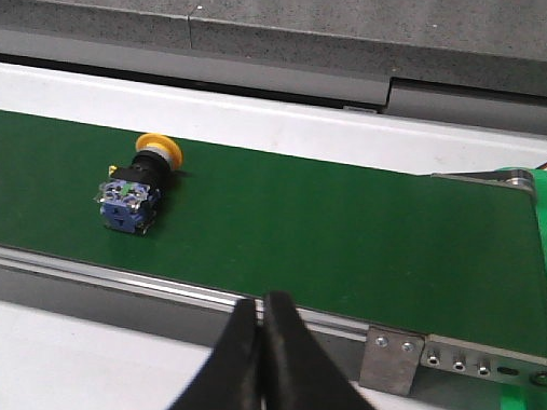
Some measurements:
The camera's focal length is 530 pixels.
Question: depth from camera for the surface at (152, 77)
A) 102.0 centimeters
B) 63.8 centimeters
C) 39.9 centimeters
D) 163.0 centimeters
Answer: B

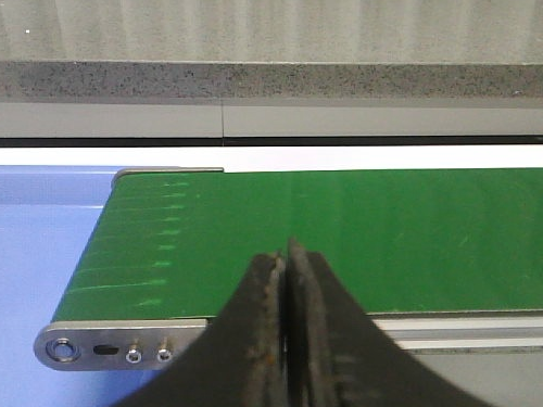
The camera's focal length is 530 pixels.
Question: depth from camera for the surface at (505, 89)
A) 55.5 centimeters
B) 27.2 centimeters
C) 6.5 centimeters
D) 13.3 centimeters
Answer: A

